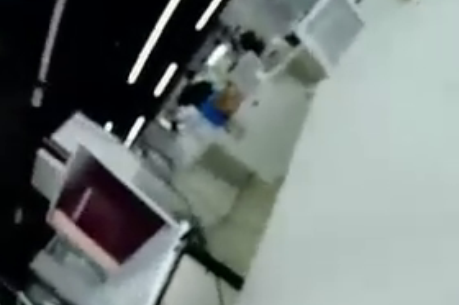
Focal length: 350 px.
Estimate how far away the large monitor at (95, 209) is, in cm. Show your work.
Real size ≈ 21.0 cm
Edges: (63, 183), (141, 246)
Size in the image = sqrt((141 - 63)^2 + (246 - 183)^2) = 100 px
Distance from the camera = focal length * real size / size in the image = 350 * 21.0 / 100 = 73.5 cm
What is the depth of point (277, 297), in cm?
46.1
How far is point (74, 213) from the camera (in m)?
0.738
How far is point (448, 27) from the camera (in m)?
0.451
